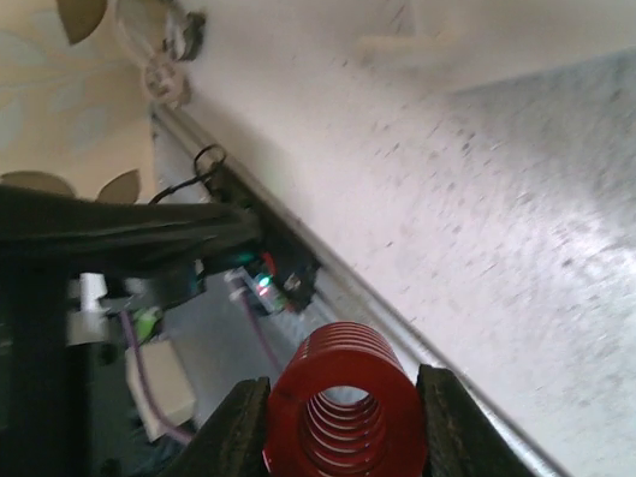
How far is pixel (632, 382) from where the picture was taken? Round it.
Pixel (632, 382) sits about 21 centimeters away.
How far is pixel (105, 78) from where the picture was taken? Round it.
Pixel (105, 78) sits about 61 centimeters away.
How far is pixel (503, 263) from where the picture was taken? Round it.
Pixel (503, 263) sits about 25 centimeters away.
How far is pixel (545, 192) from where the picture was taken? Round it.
Pixel (545, 192) sits about 23 centimeters away.
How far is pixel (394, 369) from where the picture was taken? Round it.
Pixel (394, 369) sits about 9 centimeters away.
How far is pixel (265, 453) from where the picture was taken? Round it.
Pixel (265, 453) sits about 9 centimeters away.
